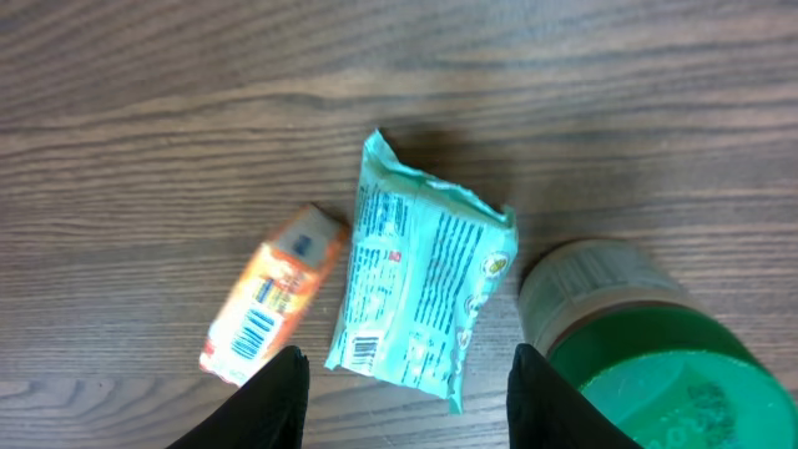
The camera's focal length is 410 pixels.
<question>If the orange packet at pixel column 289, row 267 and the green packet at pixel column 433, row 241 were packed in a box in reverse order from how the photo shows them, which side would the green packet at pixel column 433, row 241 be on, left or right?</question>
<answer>left</answer>
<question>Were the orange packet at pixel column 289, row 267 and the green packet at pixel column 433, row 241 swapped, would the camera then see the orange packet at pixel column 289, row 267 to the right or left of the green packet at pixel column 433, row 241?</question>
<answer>right</answer>
